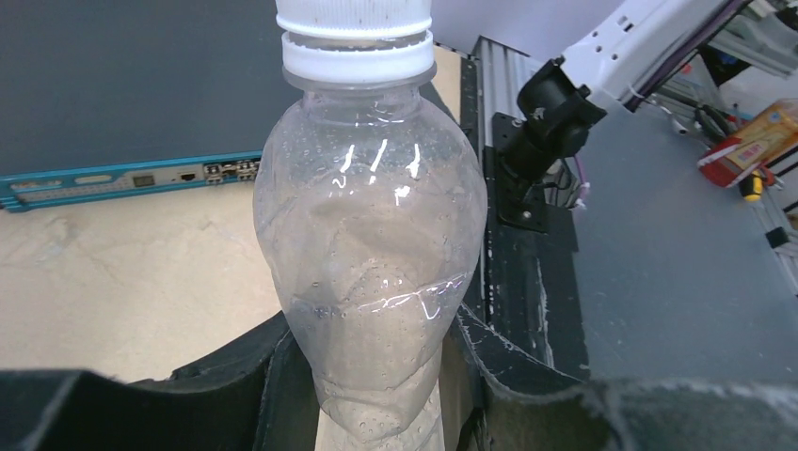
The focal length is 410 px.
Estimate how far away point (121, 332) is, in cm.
31.1
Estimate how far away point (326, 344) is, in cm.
9.2
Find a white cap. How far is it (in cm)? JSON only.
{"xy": [327, 19], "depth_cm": 6.9}
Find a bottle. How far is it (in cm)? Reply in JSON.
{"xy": [373, 197], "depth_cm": 7.9}
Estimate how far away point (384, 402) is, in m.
0.10
